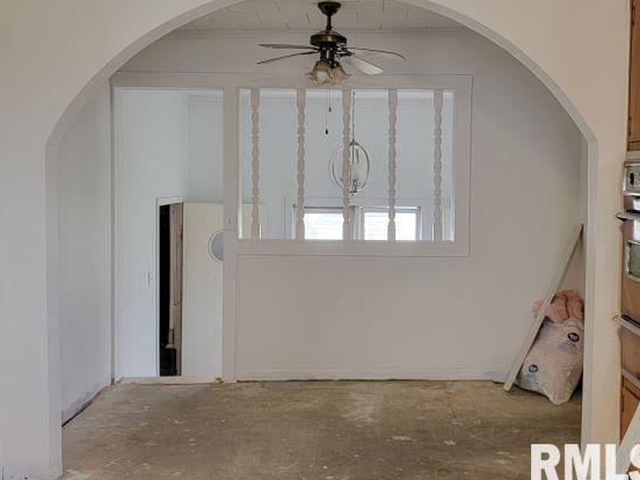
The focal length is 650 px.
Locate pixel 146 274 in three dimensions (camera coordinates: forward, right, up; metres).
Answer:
(5.50, -1.44, -0.28)

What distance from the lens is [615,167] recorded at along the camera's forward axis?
9.12 feet

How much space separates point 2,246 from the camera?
2.91 meters

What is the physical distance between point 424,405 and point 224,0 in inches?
102

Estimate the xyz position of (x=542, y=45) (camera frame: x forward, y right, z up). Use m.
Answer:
(2.77, 0.95, 0.84)

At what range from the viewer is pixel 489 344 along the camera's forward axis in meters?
4.51

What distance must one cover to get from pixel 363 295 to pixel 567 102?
2122mm

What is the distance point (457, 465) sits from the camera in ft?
10.3

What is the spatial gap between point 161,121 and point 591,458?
450 cm

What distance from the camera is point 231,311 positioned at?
4.54 m

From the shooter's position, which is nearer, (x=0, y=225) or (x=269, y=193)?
(x=0, y=225)

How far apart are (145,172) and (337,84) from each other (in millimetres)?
2078

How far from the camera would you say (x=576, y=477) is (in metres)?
3.02

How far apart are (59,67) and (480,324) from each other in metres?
3.08

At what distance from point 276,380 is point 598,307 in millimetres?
2380

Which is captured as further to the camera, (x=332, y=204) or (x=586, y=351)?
(x=332, y=204)

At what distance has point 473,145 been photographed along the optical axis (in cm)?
445

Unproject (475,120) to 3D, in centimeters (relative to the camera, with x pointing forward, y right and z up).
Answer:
(444, 107, 82)

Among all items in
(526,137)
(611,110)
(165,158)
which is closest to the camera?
(611,110)

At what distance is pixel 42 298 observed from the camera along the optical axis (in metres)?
2.94

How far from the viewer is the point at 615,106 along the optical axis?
2758 millimetres

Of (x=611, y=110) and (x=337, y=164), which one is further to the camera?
(x=337, y=164)

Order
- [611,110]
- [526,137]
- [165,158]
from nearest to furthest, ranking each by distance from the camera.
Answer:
[611,110] → [526,137] → [165,158]
